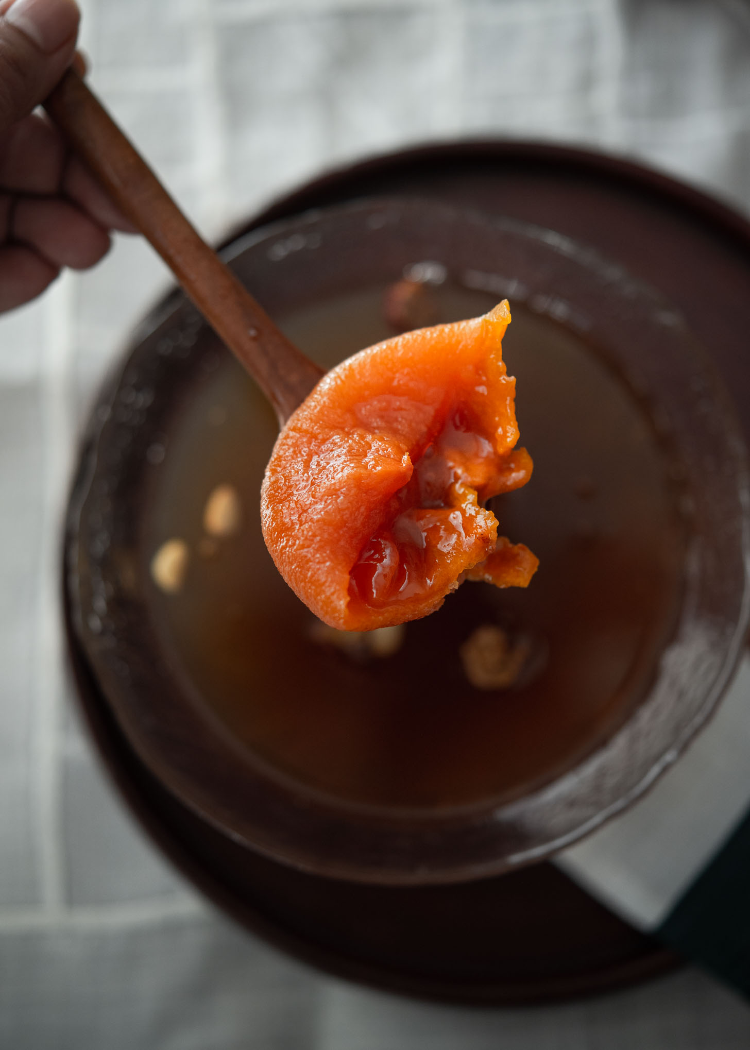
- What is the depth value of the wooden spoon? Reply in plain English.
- I'd say 0.207 meters.
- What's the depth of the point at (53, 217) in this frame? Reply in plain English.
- Close to 0.238 meters.
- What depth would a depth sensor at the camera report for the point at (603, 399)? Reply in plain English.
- It's 0.249 meters away.
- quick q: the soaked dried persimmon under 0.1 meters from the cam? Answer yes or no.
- No.
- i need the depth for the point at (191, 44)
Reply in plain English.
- 0.295 meters.
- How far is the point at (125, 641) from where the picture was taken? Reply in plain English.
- Close to 0.238 meters.
